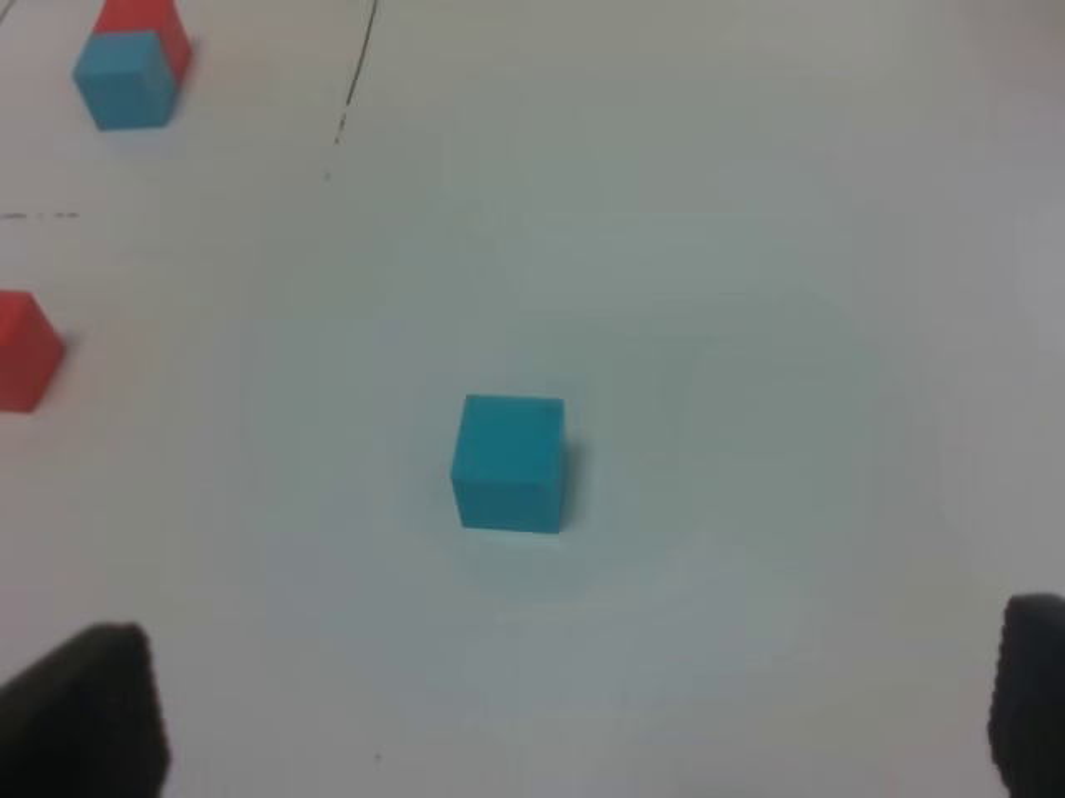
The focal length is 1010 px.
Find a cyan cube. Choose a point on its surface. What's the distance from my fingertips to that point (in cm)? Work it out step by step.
Where the fingertips would meet: pixel (557, 652), depth ≈ 12.0 cm
Cyan cube: pixel (510, 463), depth ≈ 38.5 cm
Forward = object depth − fingertip depth = 38.5 − 12.0 = 26.5 cm
Right of the fingertips ≈ -1.2 cm
Down from the fingertips ≈ -0.6 cm
Distance = √(forward² + right² + down²) = √(26.5² + (-1.2)² + (-0.6)²) = 26.5 cm
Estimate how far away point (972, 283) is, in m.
0.491
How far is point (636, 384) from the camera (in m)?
0.457
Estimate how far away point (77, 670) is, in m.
0.102
